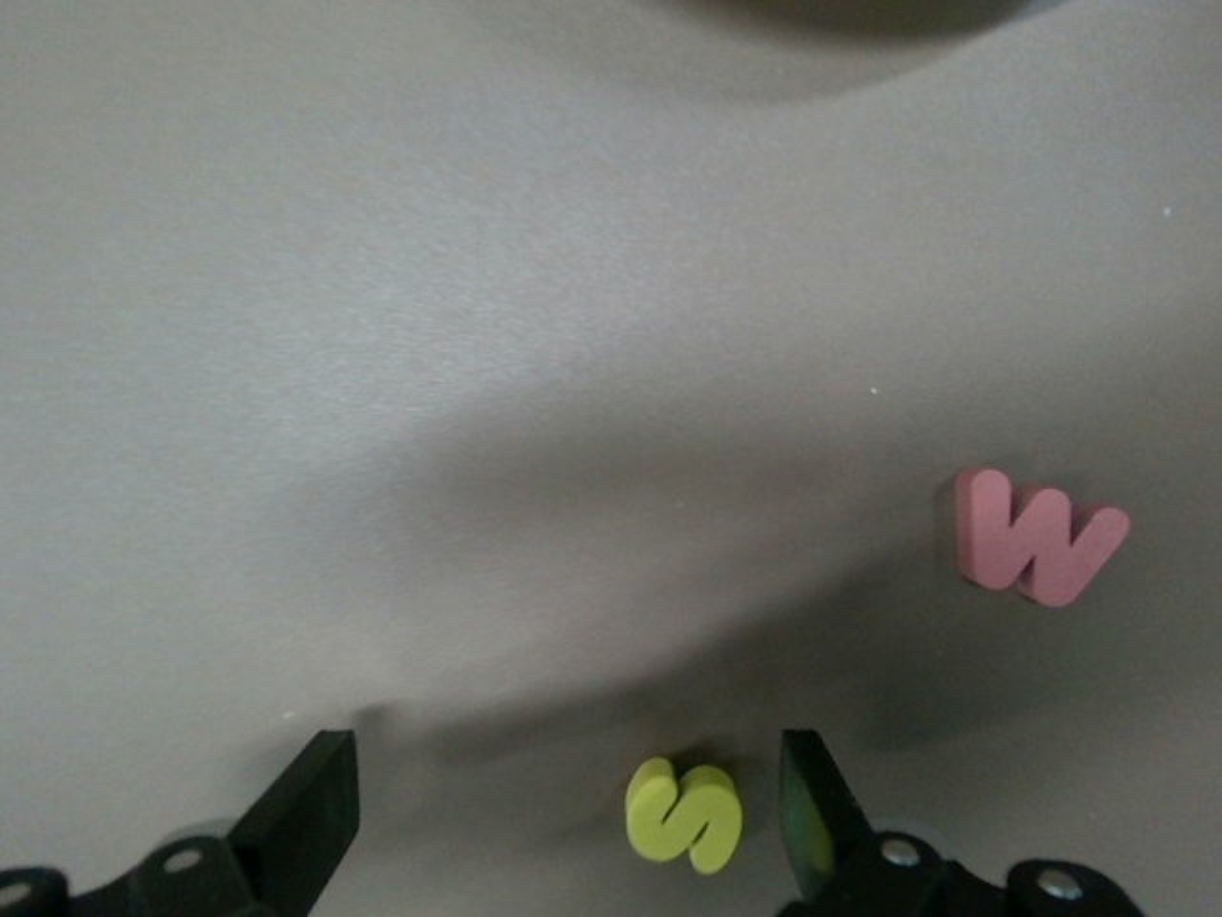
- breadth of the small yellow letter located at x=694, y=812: 0.026 metres.
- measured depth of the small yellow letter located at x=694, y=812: 0.158 metres.
